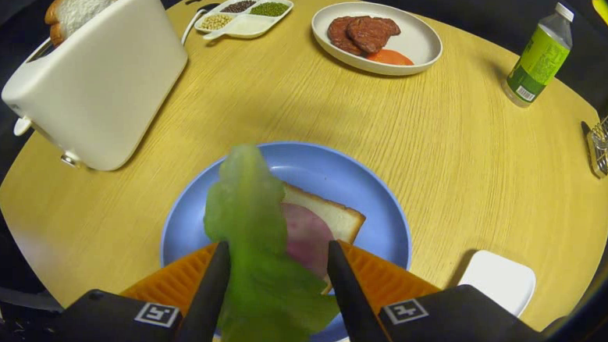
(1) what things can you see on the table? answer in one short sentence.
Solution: there's a toaster with bread, a blue plate with a slice of bread and a pink round slice, a lettuce leaf, a divided dish, a white plate of food, a bottle and a small white item.
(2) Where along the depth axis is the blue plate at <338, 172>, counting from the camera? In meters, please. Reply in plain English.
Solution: Roughly 0.220 meters from the viewpoint.
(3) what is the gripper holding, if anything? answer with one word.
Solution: lettuce
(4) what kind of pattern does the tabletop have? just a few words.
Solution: light wood grain
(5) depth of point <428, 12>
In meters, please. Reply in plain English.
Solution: That's 0.418 meters.
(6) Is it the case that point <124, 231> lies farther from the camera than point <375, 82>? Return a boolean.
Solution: false
